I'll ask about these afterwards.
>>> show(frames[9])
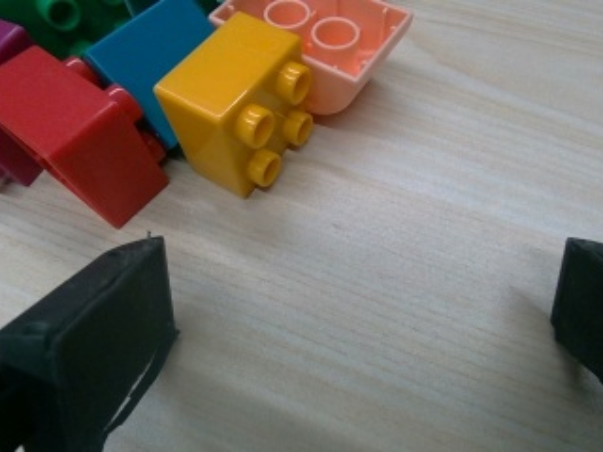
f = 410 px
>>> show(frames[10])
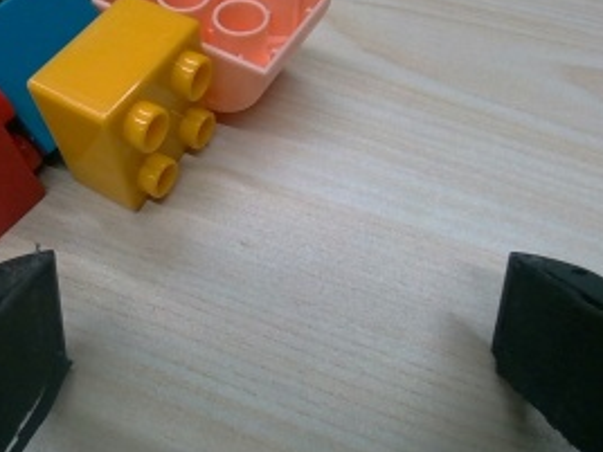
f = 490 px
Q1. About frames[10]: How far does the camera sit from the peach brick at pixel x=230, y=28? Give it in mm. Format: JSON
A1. {"answer_mm": 117}

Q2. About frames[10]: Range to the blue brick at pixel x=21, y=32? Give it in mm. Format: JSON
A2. {"answer_mm": 98}

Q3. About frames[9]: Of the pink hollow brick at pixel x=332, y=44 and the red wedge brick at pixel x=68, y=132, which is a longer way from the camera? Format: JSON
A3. {"answer": "pink hollow brick"}

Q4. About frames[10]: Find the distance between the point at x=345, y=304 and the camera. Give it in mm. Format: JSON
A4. {"answer_mm": 106}

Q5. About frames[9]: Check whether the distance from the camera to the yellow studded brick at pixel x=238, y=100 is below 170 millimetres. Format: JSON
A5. {"answer": true}

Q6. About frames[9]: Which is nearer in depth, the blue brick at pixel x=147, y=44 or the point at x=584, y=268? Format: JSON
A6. {"answer": "point at x=584, y=268"}

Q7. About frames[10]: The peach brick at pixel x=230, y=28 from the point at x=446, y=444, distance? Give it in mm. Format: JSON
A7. {"answer_mm": 101}

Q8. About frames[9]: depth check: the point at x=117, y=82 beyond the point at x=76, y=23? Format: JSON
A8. {"answer": false}

